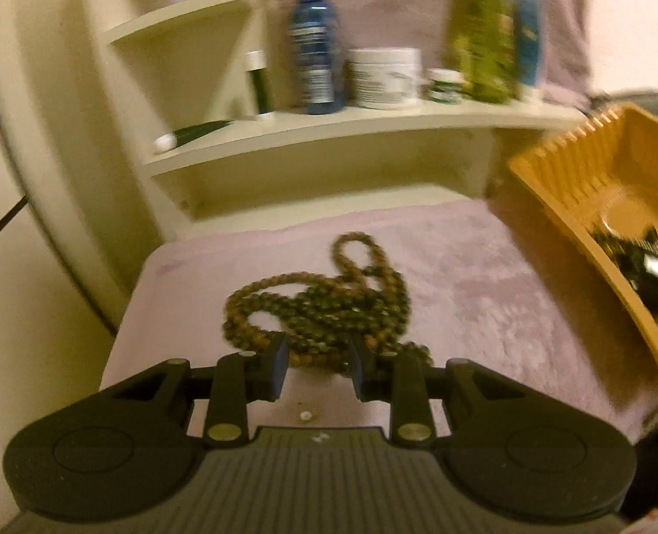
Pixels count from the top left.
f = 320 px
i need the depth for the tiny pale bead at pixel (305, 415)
about 16.7 cm
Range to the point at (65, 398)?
about 31.2 cm
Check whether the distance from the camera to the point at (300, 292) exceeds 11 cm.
yes
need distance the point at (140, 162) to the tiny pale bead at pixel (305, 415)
about 25.0 cm
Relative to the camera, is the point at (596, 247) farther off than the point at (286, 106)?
no
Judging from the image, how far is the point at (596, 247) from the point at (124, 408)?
about 27.6 cm
